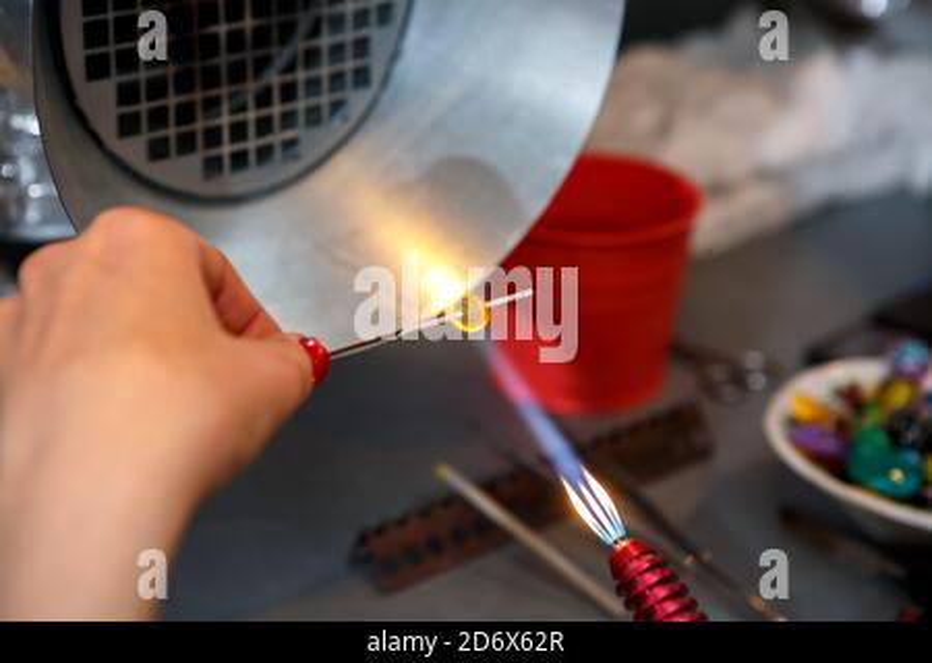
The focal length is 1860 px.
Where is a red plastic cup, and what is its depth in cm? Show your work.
Position in the image: (614, 280)
Edge pixels: (585, 413), (634, 160)
Span in the image = √((634 - 585)² + (413 - 160)²) = 258 px
Actual span ≈ 14.6 cm
Distance = focal length · actual span / span in the image = 1860 · 14.6 / 258 = 105.3 cm
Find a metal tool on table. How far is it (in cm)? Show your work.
Position in the image: (522, 496)
Edge pixels: (361, 566), (705, 425)
Span in the image = √((705 - 361)² + (566 - 425)²) = 372 px
Actual span ≈ 19.0 cm
Distance = focal length · actual span / span in the image = 1860 · 19.0 / 372 = 95.0 cm
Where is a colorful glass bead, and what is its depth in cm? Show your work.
Position in the image: (885, 471)
Edge pixels: (848, 458), (922, 483)
Span in the image = √((922 - 848)² + (483 - 458)²) = 78 px
Actual span ≈ 3.8 cm
Distance = focal length · actual span / span in the image = 1860 · 3.8 / 78 = 90.6 cm
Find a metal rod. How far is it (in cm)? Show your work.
Position in the image: (425, 326)
Edge pixels: (330, 357), (533, 291)
Span in the image = √((533 - 330)² + (357 - 291)²) = 213 px
Actual span ≈ 9.7 cm
Distance = focal length · actual span / span in the image = 1860 · 9.7 / 213 = 84.7 cm
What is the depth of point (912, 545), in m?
0.92
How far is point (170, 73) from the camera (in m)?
0.87
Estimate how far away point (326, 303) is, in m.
0.86
